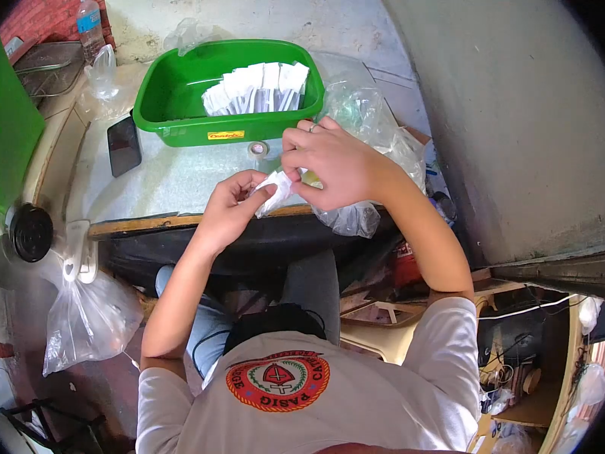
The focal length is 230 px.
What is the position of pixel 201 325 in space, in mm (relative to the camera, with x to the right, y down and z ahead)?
(-259, 255, 524)

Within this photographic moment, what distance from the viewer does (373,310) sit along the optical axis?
46.14 inches

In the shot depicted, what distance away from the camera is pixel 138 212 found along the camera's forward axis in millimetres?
381

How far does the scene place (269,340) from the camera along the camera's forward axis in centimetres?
39.8

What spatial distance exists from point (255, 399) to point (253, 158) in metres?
0.432

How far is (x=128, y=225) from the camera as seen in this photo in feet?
1.226

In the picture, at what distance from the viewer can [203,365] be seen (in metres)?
0.485

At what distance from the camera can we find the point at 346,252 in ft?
2.867

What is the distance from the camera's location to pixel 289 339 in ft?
1.325

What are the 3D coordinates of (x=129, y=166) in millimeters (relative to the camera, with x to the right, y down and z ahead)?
(-384, -139, 399)

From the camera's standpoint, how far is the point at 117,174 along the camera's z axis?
0.384 metres

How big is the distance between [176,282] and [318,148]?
0.240 m

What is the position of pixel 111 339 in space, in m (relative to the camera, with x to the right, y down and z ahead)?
(-0.494, 0.291, 0.395)

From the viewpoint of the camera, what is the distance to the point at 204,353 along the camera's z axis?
49.1 centimetres

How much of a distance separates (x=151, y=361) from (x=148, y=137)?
47.7 cm

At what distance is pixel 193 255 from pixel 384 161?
0.822 ft
